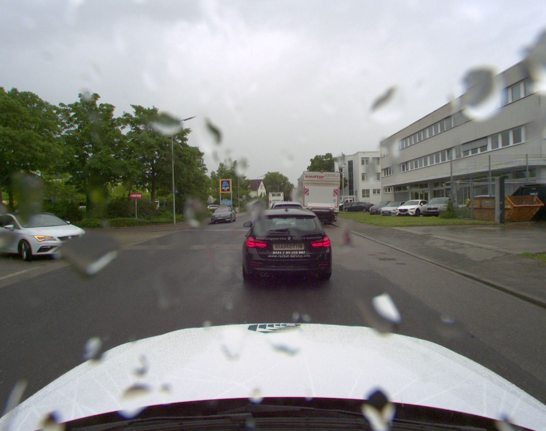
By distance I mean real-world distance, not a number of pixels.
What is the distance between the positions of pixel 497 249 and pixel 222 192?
52558 millimetres

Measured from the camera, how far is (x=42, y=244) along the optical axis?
957cm

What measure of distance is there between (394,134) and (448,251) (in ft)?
157

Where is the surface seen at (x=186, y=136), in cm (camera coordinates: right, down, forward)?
(-810, -732, 2985)

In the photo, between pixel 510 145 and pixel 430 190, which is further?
pixel 430 190

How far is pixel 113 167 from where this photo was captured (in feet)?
76.3

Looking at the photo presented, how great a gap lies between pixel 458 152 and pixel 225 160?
155 ft

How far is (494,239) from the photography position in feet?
38.4

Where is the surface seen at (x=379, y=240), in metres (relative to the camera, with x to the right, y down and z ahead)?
(4.50, 1.03, 13.67)

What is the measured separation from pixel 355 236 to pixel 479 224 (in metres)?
7.04

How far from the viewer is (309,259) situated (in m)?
5.80

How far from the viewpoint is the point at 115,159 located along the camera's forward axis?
85.6 ft

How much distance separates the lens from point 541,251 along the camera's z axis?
28.7ft

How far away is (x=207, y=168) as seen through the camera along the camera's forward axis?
41965mm

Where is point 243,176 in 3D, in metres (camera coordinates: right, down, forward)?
(-6.42, -8.51, 70.24)

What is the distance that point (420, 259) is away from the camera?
30.1 ft

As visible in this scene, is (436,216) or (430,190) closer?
(436,216)

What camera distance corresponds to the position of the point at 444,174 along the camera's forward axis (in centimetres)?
3510

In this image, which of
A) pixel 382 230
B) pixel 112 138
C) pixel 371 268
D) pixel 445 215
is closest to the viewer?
pixel 371 268

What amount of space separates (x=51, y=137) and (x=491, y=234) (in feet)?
76.7

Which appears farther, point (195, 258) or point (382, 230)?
point (382, 230)

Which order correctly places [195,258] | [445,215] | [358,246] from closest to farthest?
[195,258]
[358,246]
[445,215]

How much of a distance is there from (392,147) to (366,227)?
41.2 m
